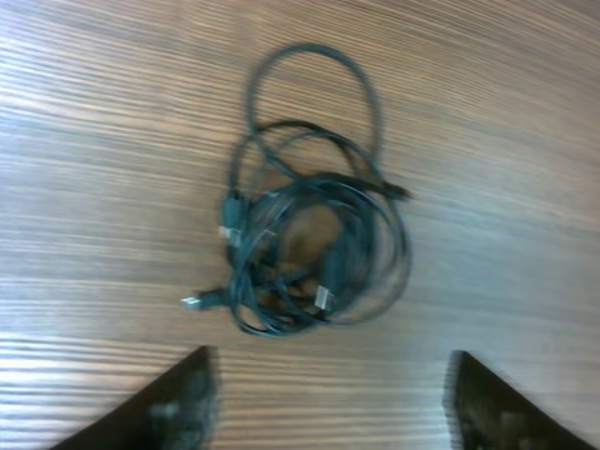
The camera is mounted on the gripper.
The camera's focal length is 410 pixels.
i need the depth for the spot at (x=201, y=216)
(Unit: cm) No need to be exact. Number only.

25

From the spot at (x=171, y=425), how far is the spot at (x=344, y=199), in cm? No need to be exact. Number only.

19

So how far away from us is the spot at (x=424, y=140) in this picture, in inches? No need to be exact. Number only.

11

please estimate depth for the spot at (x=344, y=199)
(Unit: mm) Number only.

254

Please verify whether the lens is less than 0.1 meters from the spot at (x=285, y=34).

No

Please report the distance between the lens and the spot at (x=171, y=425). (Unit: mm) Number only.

73

